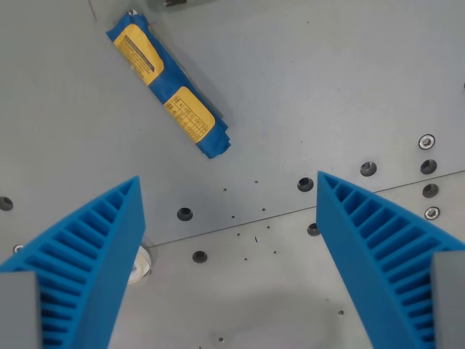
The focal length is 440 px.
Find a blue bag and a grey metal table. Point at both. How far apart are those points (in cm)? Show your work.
Blue bag: pixel (168, 89), depth ≈ 40.6 cm
Grey metal table: pixel (305, 94), depth ≈ 44.6 cm
Gap across the image ≈ 13.3 cm
Depth gap = 44.6 - 40.6 = 4.0 cm
Total distance = √(gap across the image² + depth gap²) = √(13.3² + 4.0²) = 13.9 cm
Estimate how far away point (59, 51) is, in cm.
42.1
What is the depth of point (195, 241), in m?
0.52
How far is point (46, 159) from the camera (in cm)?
46.6
